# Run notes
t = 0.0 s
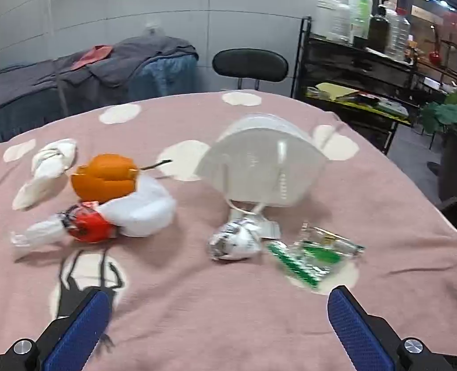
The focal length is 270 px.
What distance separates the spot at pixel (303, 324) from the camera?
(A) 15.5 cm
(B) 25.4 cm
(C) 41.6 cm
(A) 15.5 cm
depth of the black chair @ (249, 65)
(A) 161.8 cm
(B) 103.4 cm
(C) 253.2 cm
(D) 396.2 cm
(B) 103.4 cm
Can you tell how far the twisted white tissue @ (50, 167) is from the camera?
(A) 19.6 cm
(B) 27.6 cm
(B) 27.6 cm
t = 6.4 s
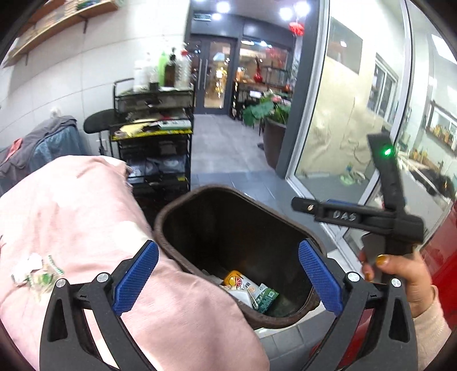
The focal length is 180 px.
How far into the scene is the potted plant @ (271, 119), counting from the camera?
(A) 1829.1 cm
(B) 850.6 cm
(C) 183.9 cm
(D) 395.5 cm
(C) 183.9 cm
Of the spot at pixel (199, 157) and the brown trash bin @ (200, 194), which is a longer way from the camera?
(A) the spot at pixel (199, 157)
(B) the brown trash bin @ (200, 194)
(A) the spot at pixel (199, 157)
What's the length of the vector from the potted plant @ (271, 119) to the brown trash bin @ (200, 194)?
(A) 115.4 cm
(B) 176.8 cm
(B) 176.8 cm
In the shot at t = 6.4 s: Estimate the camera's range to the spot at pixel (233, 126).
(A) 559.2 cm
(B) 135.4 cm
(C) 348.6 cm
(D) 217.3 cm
(C) 348.6 cm
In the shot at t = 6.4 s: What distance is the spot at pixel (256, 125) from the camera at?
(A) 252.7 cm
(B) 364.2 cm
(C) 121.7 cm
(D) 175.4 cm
(B) 364.2 cm
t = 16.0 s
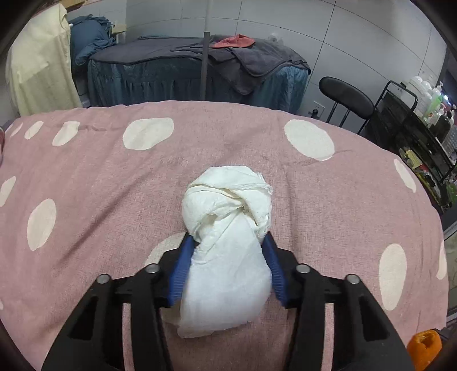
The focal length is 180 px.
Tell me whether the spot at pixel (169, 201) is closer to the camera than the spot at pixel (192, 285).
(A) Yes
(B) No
(B) No
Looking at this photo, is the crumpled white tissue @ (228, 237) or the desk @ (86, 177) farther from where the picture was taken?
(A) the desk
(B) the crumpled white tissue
(A) the desk
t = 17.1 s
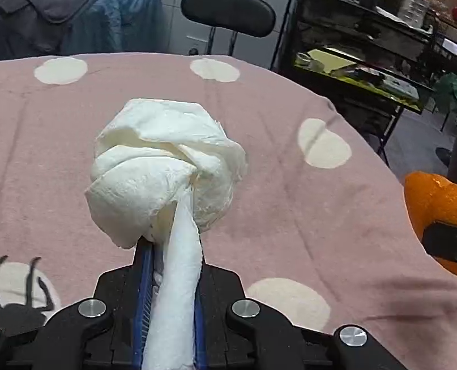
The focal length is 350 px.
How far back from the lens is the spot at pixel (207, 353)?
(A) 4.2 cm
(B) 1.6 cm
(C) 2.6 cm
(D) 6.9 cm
(D) 6.9 cm
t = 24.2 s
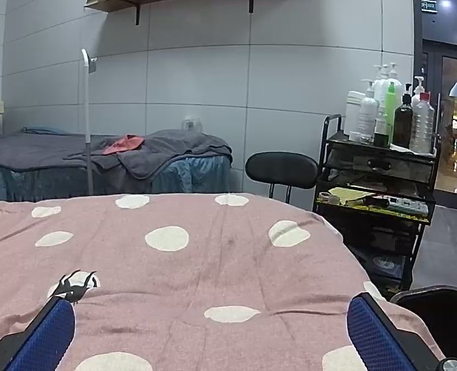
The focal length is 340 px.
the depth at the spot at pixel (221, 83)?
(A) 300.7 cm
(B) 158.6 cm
(B) 158.6 cm
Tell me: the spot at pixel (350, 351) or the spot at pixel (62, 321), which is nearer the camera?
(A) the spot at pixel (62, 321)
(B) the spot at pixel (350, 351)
(A) the spot at pixel (62, 321)
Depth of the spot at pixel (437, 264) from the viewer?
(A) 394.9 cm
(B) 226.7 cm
(B) 226.7 cm
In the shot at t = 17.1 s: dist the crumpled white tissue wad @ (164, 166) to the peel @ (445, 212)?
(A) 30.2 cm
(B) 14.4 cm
(B) 14.4 cm
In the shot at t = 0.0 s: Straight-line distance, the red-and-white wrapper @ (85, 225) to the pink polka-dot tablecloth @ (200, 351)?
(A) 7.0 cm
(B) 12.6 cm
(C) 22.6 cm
(B) 12.6 cm
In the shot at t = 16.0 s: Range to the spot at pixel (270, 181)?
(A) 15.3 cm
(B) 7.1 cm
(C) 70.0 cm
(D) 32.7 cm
(A) 15.3 cm
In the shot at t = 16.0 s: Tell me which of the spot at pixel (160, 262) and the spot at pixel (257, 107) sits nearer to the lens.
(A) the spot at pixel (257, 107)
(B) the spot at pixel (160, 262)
(B) the spot at pixel (160, 262)
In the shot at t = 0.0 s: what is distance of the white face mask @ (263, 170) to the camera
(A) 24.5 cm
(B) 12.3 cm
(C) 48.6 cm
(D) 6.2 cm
(A) 24.5 cm
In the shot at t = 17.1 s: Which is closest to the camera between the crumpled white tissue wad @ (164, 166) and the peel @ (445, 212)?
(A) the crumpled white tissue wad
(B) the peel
(A) the crumpled white tissue wad
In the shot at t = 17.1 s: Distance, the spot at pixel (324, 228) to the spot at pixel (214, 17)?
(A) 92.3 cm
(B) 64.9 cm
(A) 92.3 cm
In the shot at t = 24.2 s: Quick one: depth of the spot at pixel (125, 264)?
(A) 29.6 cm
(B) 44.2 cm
(B) 44.2 cm
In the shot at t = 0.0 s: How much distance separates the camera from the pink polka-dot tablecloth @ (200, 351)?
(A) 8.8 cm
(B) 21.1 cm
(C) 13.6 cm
(C) 13.6 cm
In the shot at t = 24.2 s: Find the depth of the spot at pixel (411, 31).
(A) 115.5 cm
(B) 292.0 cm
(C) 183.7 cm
(A) 115.5 cm
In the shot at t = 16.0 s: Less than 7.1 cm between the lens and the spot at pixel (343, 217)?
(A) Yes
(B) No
(B) No
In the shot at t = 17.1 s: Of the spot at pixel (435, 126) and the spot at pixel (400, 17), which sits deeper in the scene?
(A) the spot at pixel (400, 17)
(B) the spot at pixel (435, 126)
(B) the spot at pixel (435, 126)
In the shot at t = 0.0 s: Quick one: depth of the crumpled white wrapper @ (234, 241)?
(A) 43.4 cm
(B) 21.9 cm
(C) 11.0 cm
(B) 21.9 cm
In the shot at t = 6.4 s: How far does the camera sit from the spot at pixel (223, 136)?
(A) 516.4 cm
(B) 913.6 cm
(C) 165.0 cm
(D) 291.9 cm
(D) 291.9 cm
